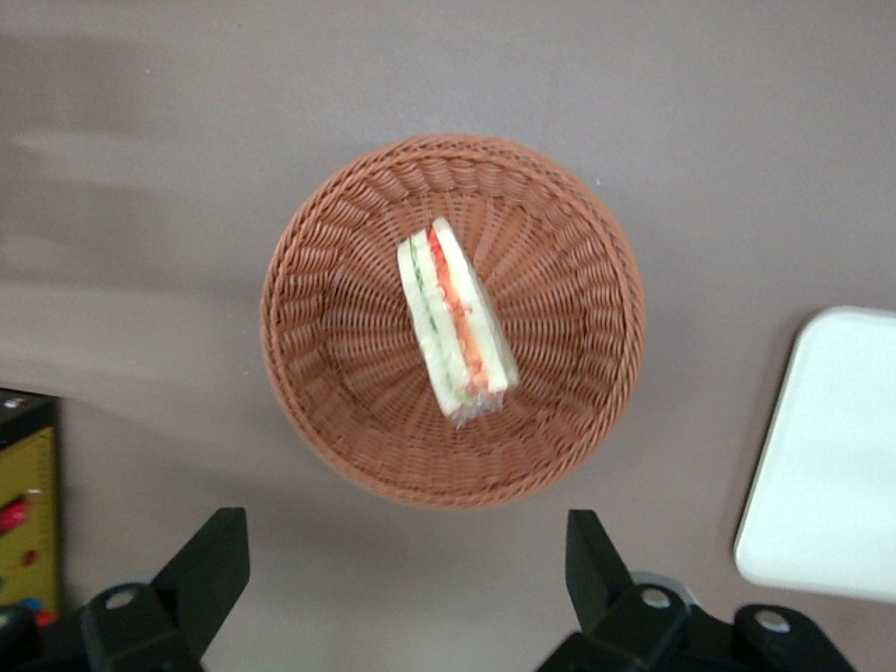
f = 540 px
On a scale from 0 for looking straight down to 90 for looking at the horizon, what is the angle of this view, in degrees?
14
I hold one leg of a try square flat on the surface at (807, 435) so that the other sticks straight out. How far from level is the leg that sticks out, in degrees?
90
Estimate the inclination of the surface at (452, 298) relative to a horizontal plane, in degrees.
43
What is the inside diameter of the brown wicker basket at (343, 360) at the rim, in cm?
27
